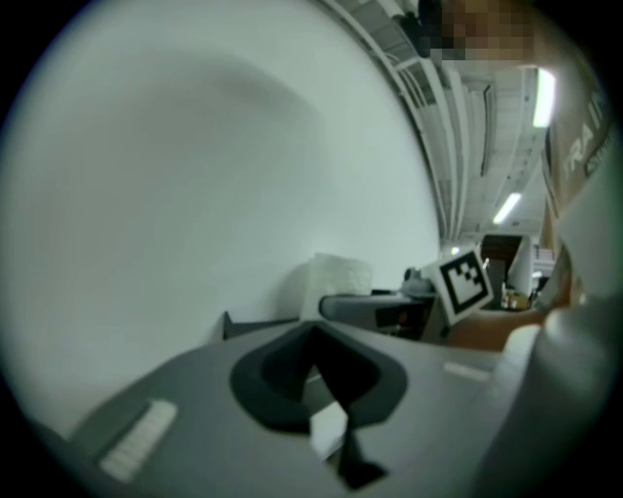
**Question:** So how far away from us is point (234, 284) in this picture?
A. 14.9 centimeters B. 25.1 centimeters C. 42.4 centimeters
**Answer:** A. 14.9 centimeters

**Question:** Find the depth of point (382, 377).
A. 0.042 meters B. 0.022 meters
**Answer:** A. 0.042 meters

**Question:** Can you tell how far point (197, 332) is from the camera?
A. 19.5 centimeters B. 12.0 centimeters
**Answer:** B. 12.0 centimeters

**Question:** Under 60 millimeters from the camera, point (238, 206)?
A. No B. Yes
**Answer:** A. No

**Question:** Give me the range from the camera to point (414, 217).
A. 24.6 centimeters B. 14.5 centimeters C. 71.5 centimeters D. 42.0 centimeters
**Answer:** C. 71.5 centimeters

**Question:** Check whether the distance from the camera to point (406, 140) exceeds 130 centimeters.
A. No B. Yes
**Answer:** A. No

